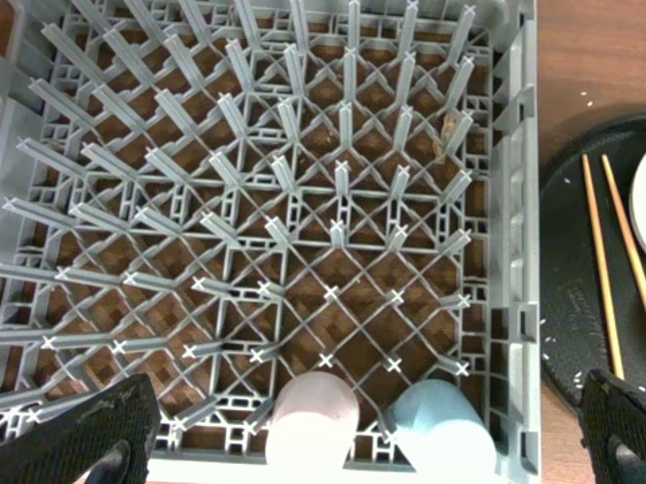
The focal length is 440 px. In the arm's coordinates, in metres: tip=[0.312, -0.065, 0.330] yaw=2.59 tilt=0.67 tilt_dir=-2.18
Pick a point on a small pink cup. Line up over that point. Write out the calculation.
Small pink cup: at (315, 420)
Going straight down, the gripper lands at: (354, 350)
Error right in the picture ≈ -0.026 m
Error up in the picture ≈ -0.040 m
Picture right, in the arm's axes = (cos(yaw), sin(yaw)) = (cos(2.59), sin(2.59)) = (-0.852, 0.524)
Picture up, in the arm's axes = (-sin(yaw), cos(yaw)) = (-0.524, -0.852)
Move = error right × picture right + error up × picture up = -0.026 × (-0.852, 0.524) + (-0.040) × (-0.524, -0.852) = (0.043, 0.020) m
Goal = tip + move = (0.312, -0.065) + (0.043, 0.020) = (0.355, -0.045) m
Length of the move = √(0.043² + 0.020²) = 0.047 m
Lined up to begin with (within 0.02 m)? 0.047 ≥ 0.02, so no
